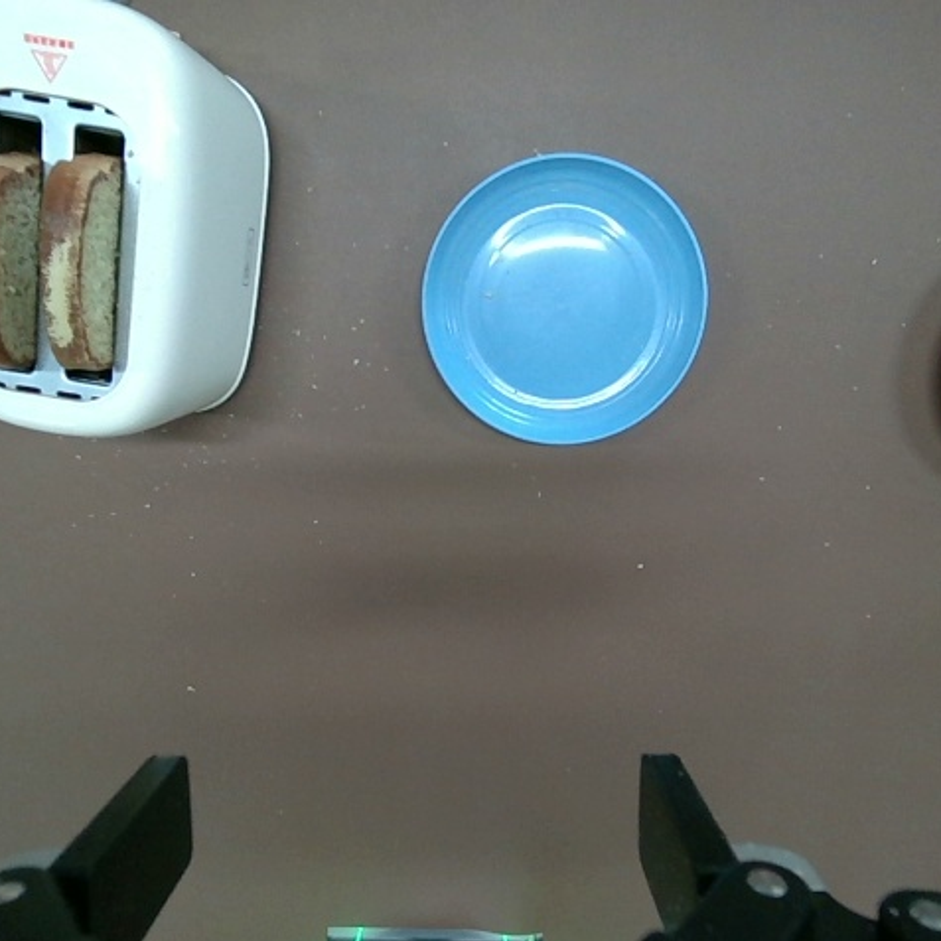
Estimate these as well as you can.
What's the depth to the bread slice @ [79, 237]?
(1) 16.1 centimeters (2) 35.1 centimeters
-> (2) 35.1 centimeters
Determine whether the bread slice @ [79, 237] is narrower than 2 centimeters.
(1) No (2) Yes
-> (1) No
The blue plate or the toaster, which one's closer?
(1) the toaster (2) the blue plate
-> (1) the toaster
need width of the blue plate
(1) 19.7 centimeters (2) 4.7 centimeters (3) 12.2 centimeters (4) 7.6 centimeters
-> (1) 19.7 centimeters
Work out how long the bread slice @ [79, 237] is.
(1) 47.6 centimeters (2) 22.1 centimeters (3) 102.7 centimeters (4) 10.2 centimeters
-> (4) 10.2 centimeters
